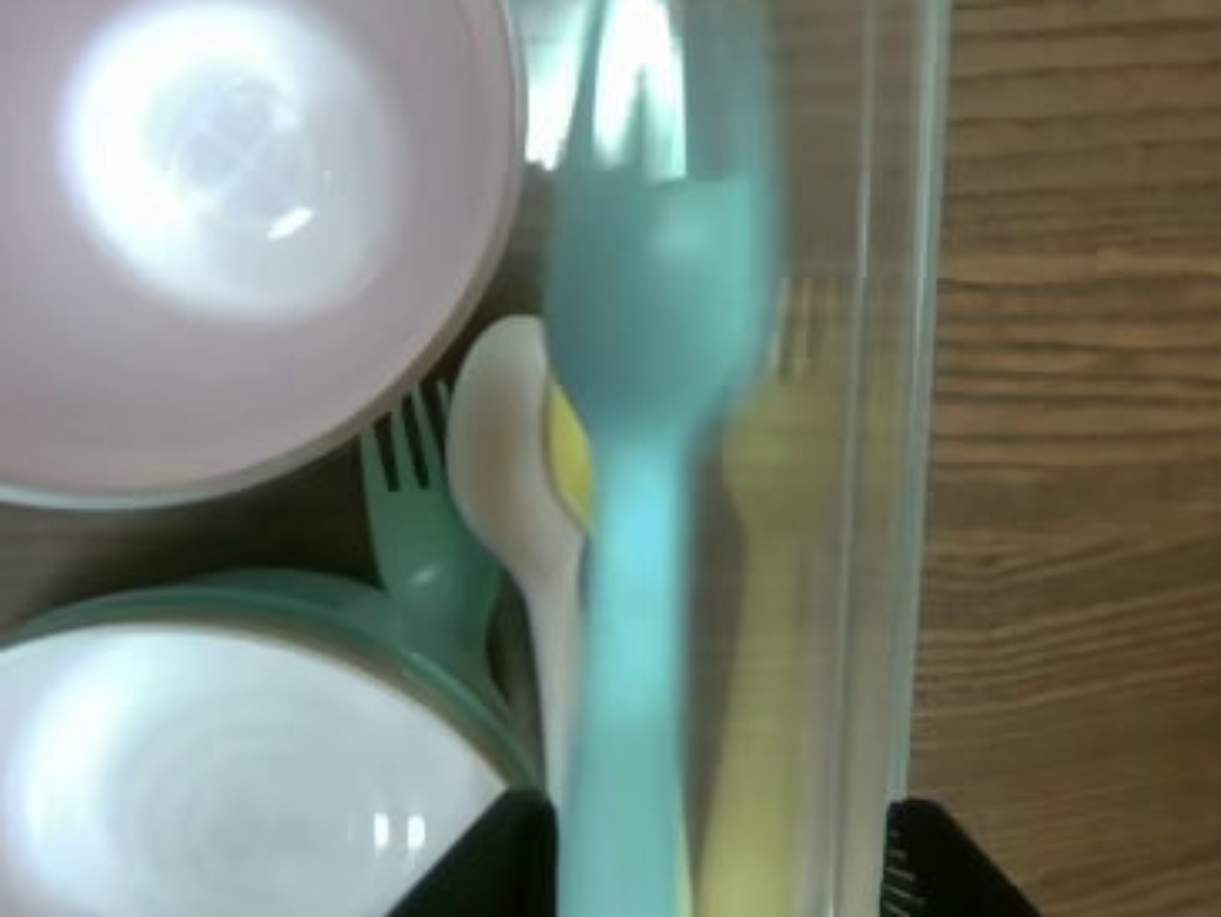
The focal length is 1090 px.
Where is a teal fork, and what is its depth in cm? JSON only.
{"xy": [436, 563], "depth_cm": 23.1}
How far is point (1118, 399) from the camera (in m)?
0.267
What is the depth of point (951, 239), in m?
0.249
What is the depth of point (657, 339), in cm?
22.9
